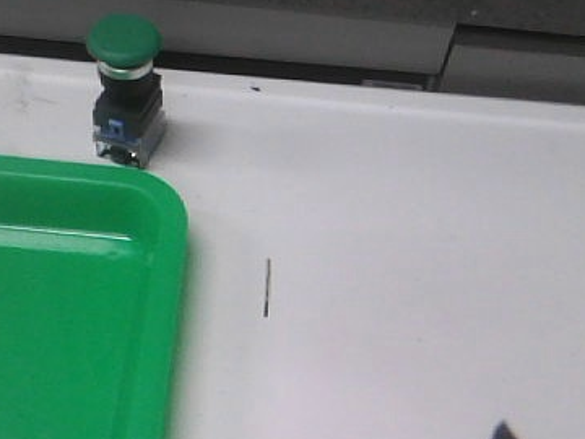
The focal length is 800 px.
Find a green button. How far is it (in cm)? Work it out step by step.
Pixel: (124, 39)
Opposite edges: (86, 41), (161, 41)
Span in the image = 161 - 86 = 75 px
Real span: about 3.7 cm
Distance = focal length * real span / span in the image = 800 * 3.7 / 75 = 39.5 cm
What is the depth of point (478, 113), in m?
0.504
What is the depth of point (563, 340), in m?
0.407
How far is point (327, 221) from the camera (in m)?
0.443
